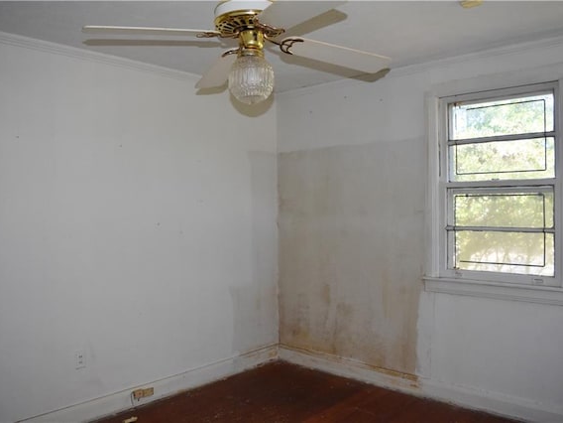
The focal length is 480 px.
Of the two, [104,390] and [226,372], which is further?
[226,372]

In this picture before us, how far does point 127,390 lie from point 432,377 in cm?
224

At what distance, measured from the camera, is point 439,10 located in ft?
8.63

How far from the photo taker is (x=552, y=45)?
3062 mm

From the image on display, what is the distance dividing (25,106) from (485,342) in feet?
11.2

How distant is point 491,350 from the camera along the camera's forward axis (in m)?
3.35

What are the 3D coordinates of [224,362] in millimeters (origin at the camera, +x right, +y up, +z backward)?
(-486, -1289, -4116)

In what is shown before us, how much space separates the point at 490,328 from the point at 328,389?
1.32 meters

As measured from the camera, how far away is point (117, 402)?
3.40 m

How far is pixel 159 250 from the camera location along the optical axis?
3.68 metres

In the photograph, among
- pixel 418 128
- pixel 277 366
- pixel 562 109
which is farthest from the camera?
pixel 277 366

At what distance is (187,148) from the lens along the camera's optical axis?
3875 mm

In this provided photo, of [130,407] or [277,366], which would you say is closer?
[130,407]

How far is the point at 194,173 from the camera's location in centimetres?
392

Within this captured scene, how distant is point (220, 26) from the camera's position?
1810 mm

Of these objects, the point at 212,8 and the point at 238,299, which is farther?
the point at 238,299

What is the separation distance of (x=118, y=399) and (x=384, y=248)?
2.27 metres

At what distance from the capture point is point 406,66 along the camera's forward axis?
12.1 feet

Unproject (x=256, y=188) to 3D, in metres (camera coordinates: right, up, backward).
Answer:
(-0.23, 0.21, -4.44)

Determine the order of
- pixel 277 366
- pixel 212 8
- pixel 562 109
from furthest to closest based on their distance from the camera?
1. pixel 277 366
2. pixel 562 109
3. pixel 212 8

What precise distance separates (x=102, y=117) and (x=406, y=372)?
9.65 ft

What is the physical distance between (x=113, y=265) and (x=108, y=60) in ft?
4.70

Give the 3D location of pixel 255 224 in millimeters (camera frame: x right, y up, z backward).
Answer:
(-241, -122, -4421)
